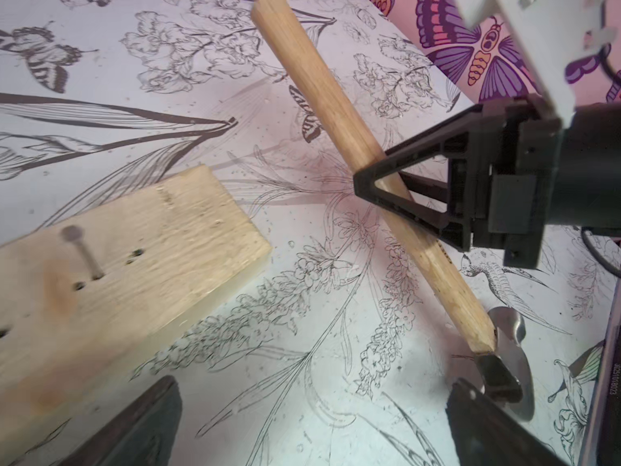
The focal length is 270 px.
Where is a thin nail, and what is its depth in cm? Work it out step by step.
Pixel: (73, 231)
Opposite edges: (67, 226), (103, 276)
Size in the image = √((103 − 67)² + (276 − 226)²) = 62 px
Real size ≈ 3.4 cm
Distance from the camera = focal length × real size / size in the image = 270 × 3.4 / 62 = 14.8 cm
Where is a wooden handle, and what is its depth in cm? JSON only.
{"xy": [281, 29], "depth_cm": 17.6}
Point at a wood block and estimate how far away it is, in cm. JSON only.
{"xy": [46, 336], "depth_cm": 12.6}
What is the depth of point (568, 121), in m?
0.119
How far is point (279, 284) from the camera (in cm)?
22.0
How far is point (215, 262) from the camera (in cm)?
16.9
